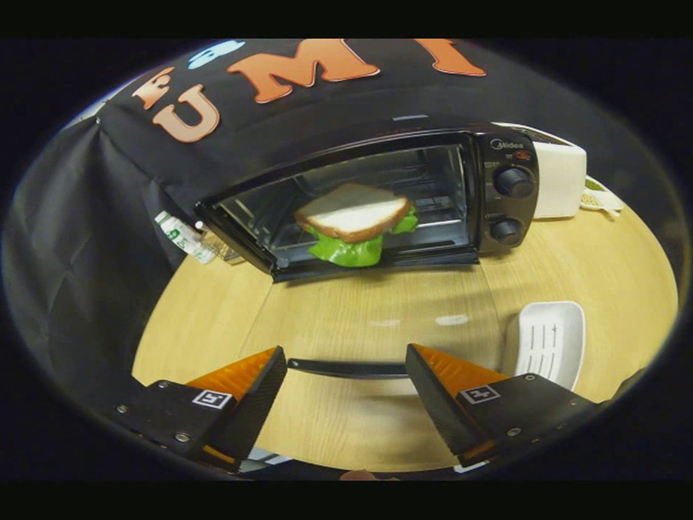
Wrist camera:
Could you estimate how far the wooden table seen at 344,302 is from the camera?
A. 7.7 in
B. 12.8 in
B.
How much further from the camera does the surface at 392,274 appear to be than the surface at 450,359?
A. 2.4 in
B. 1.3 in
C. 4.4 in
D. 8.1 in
D.
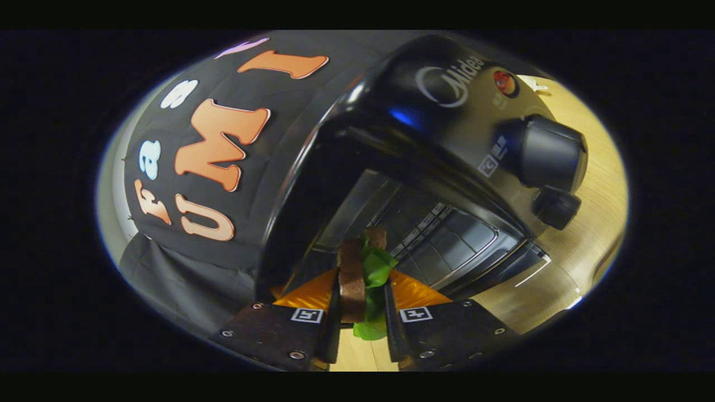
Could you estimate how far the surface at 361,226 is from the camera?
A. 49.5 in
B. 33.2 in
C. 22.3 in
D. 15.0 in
D.
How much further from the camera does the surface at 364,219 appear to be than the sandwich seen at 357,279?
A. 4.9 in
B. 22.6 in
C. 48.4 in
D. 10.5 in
D.
